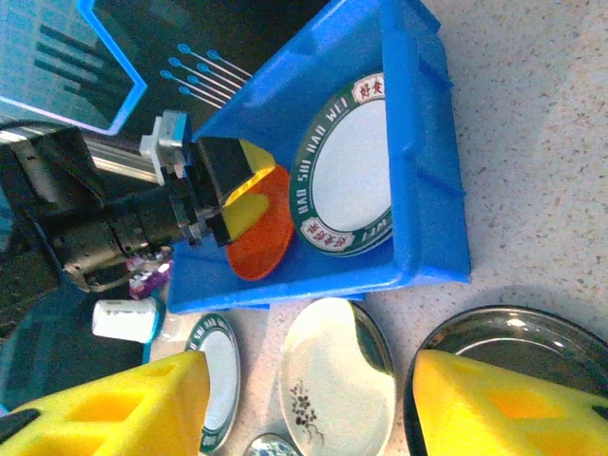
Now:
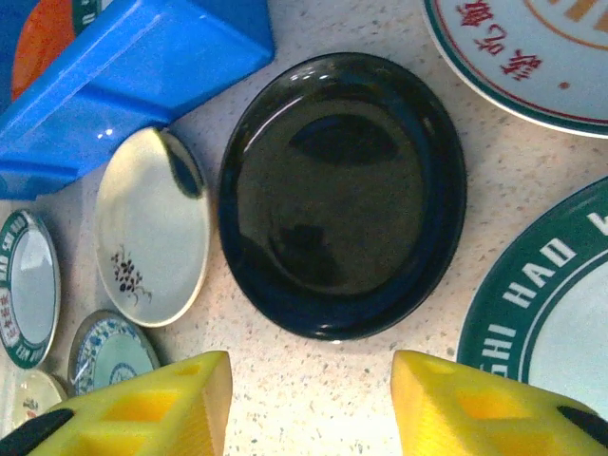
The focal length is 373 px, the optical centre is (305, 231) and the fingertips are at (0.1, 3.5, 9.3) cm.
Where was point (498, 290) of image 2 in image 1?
out of view
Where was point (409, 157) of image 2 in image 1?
out of view
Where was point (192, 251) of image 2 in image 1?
[372, 417]
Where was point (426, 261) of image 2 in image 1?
out of view
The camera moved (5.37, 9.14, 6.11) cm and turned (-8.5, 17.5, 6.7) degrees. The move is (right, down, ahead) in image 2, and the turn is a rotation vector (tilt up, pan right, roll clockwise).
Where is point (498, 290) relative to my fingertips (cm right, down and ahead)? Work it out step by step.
Same point in image 1: out of view, so can't triangulate
Depth ≈ 15.0 cm
Right of the camera = (x − centre x) × depth / focal length = (498 − 305) × 15.0 / 373 = 7.8 cm
Down from the camera = (y − centre y) × depth / focal length = (290 − 231) × 15.0 / 373 = 2.4 cm
From the fingertips = (right, down, depth) − fingertips = (7.8, 2.4, 15.0) − (0.1, 3.5, 9.3) = (7.7, -1.1, 5.7) cm
Would the fingertips close on that exact spot? no
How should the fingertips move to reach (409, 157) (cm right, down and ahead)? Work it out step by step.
Same point in image 1: out of view, so can't triangulate
Depth ≈ 17.7 cm
Right of the camera = (x − centre x) × depth / focal length = (409 − 305) × 17.7 / 373 = 4.9 cm
Down from the camera = (y − centre y) × depth / focal length = (157 − 231) × 17.7 / 373 = -3.5 cm
From the fingertips = (right, down, depth) − fingertips = (4.9, -3.5, 17.7) − (0.1, 3.5, 9.3) = (4.8, -7.0, 8.4) cm
Would the fingertips close on that exact spot? no
